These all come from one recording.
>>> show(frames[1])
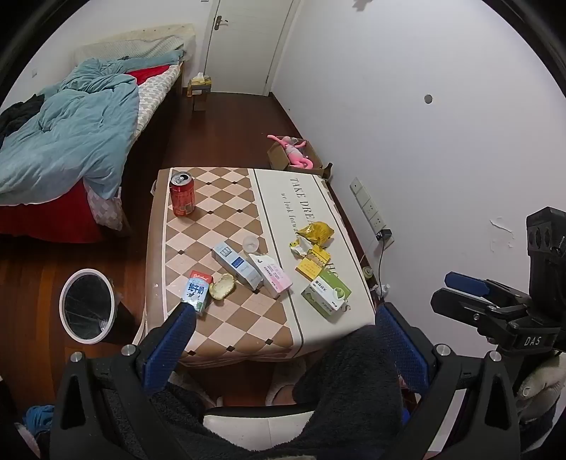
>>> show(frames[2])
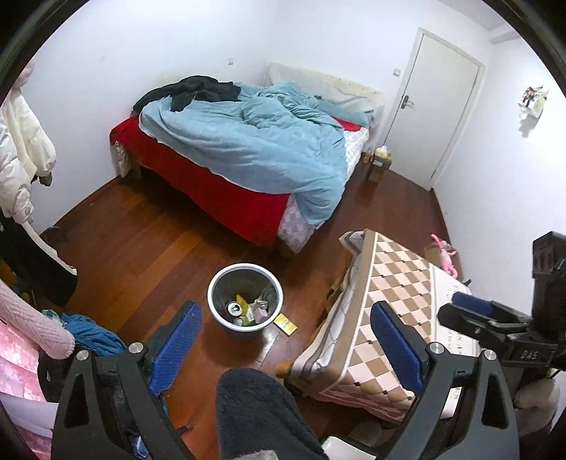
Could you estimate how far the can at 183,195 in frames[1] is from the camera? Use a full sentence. The z-distance from the camera to the can at 183,195 in frames[1] is 18.8 in.
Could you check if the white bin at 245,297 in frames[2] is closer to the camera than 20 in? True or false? False
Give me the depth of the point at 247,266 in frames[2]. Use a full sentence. The estimated depth of the point at 247,266 in frames[2] from the camera is 30.1 in.
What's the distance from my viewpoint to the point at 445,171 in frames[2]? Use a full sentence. Measured from the camera, the point at 445,171 in frames[2] is 81.8 in away.
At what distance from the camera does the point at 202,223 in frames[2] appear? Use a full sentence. Along the camera's viewing axis, the point at 202,223 in frames[2] is 48.5 in out.
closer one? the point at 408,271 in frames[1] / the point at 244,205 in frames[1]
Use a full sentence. Looking at the point at 408,271 in frames[1] and the point at 244,205 in frames[1], what sits nearer the lens is the point at 244,205 in frames[1].
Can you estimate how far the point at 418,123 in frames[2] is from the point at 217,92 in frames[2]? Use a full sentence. In the real scene, the point at 217,92 in frames[2] and the point at 418,123 in frames[2] are separated by 89.2 in, point to point.
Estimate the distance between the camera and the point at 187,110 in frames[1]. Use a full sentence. The distance between the lens and the point at 187,110 in frames[1] is 67.3 in.
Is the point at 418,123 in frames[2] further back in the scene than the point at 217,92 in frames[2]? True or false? True
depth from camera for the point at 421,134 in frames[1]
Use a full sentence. The range from the camera to the point at 421,134 in frames[1] is 28.0 in.
